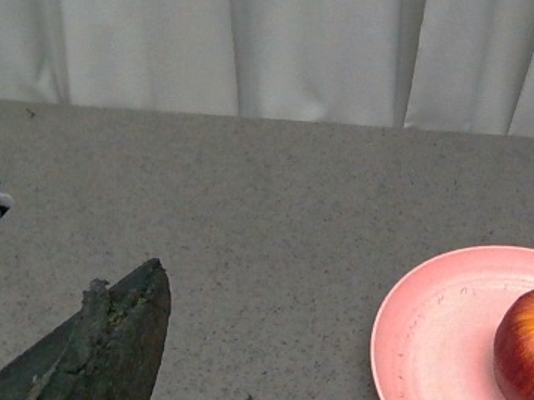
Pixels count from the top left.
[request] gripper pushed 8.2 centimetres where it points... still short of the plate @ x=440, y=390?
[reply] Yep
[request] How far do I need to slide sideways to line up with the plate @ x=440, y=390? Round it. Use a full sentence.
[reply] With respect to the gripper tips, the lateral displacement of the plate @ x=440, y=390 is 5 centimetres to the right.
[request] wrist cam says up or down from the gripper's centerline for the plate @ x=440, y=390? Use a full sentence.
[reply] Seen from the hand camera, aiming at the plate @ x=440, y=390 calls for a shift down.
